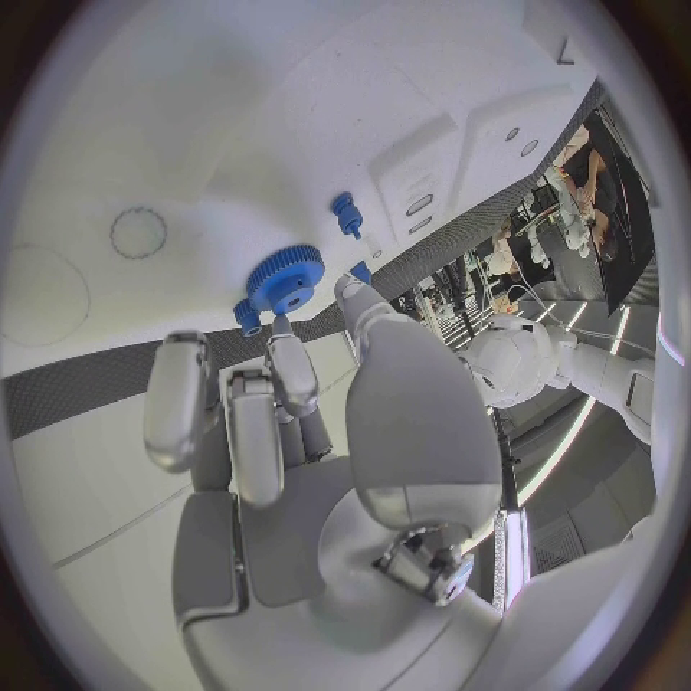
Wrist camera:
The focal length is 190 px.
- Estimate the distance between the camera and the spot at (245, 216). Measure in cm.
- 7.5 centimetres.
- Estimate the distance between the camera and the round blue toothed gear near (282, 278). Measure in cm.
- 12.2 centimetres.
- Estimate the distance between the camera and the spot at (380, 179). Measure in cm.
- 9.2 centimetres.
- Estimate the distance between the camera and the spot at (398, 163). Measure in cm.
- 8.5 centimetres.
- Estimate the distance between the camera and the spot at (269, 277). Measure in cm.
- 11.3 centimetres.
